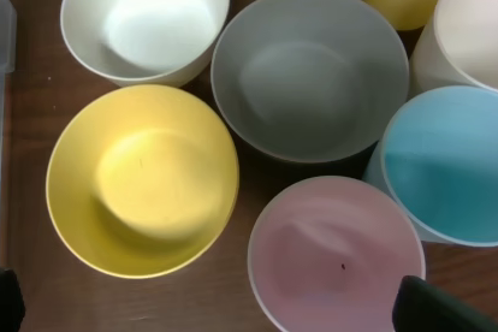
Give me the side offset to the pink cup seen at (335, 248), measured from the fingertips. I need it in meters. 0.084 meters to the right
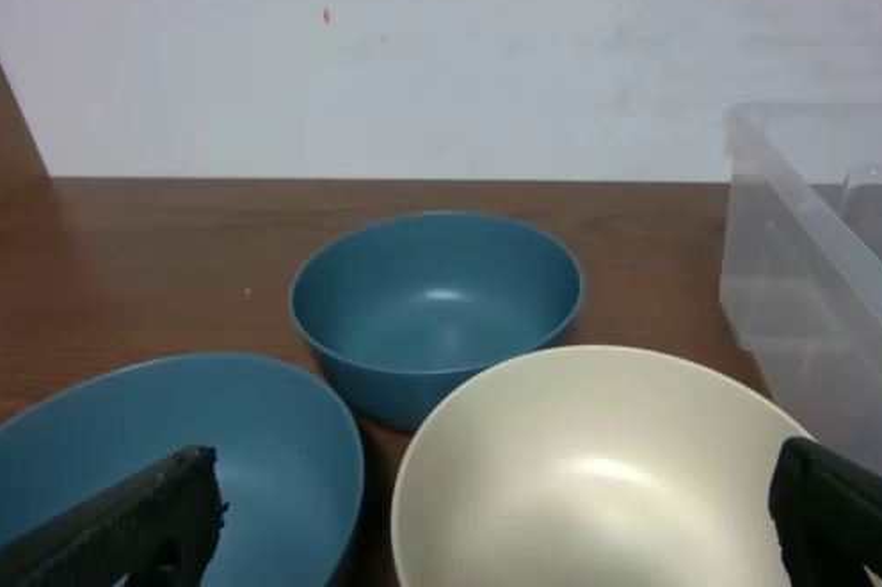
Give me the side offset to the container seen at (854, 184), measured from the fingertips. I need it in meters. 0.248 meters to the right
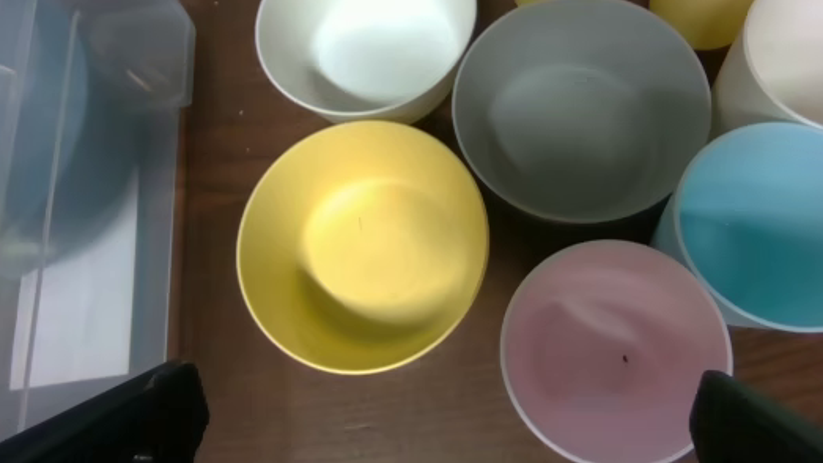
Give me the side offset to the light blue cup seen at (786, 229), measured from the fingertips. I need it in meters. 0.157 meters to the right
